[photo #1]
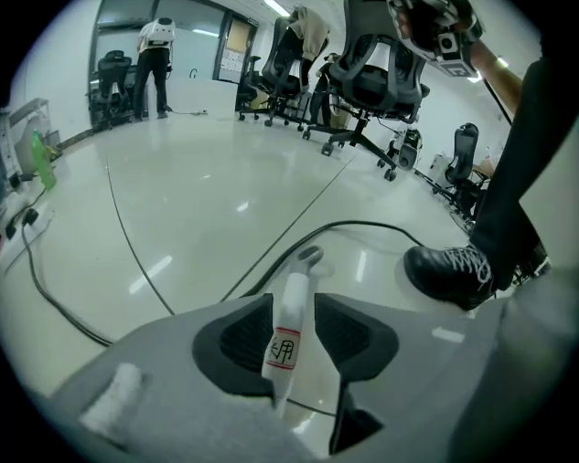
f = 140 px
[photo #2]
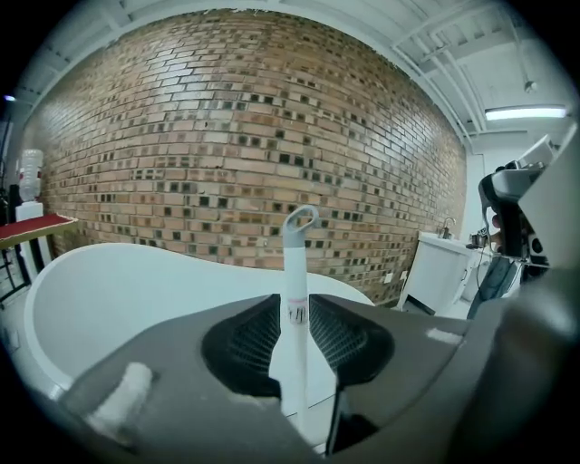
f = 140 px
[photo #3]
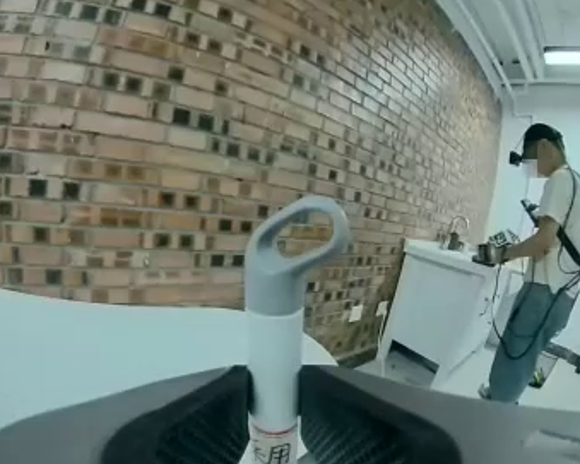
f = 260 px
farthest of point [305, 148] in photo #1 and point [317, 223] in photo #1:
point [305, 148] in photo #1
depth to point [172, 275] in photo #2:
468 mm
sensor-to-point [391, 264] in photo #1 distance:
211 mm
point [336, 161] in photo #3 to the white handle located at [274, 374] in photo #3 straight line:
976 mm
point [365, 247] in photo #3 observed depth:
1224 mm
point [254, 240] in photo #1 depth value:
188 mm
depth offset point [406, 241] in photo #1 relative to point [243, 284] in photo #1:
124 mm
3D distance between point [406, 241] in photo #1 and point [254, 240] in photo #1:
337 mm
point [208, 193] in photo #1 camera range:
236 mm
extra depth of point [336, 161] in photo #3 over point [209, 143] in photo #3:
300 mm
